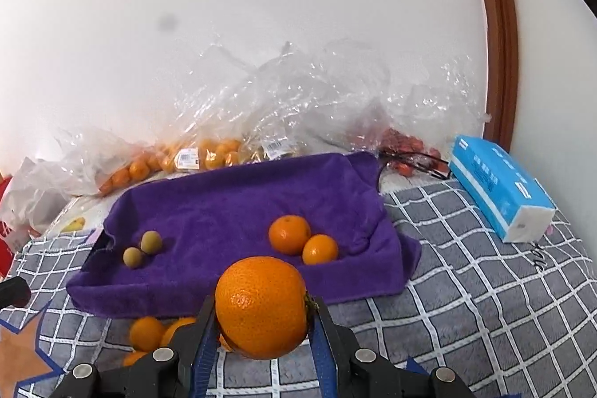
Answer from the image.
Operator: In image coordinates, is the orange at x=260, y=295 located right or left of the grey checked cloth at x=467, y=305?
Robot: Left.
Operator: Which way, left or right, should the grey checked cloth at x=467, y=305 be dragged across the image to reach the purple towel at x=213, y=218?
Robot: Left.
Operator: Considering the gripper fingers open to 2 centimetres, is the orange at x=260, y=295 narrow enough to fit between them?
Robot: No.
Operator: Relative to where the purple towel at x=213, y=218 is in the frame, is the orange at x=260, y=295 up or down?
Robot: Down.
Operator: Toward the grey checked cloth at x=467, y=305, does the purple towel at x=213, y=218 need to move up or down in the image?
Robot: Down.
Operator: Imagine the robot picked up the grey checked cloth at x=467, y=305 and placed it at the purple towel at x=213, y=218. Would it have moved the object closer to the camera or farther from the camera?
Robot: Farther.
